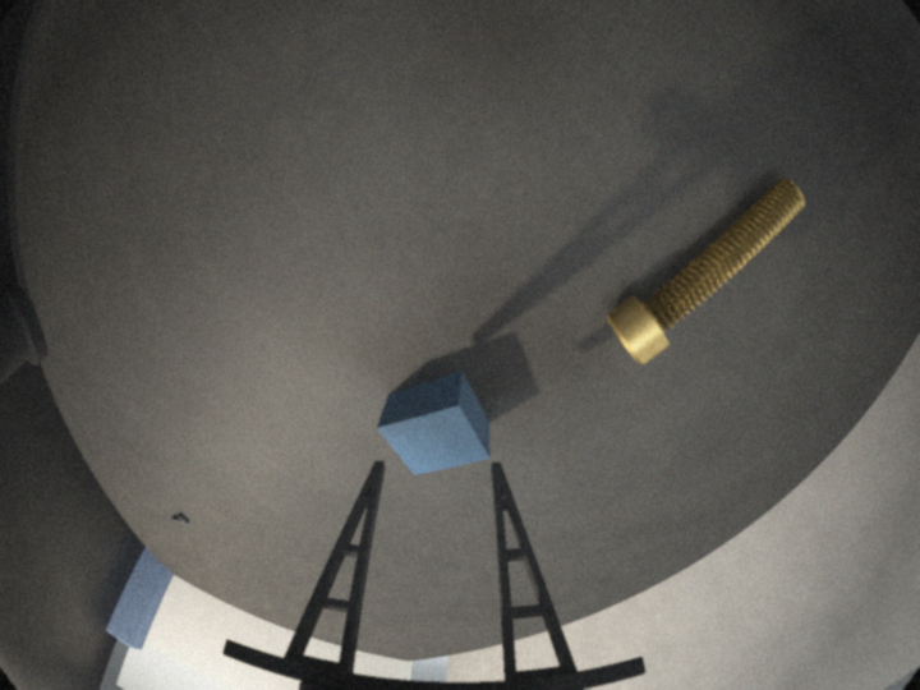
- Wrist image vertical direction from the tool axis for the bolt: up
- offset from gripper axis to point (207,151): 10 centimeters to the left / 13 centimeters up
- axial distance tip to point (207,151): 4 centimeters
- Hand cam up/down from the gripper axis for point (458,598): down
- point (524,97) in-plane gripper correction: 3 centimeters to the right / 13 centimeters up
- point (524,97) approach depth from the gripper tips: 4 centimeters
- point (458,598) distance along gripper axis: 4 centimeters
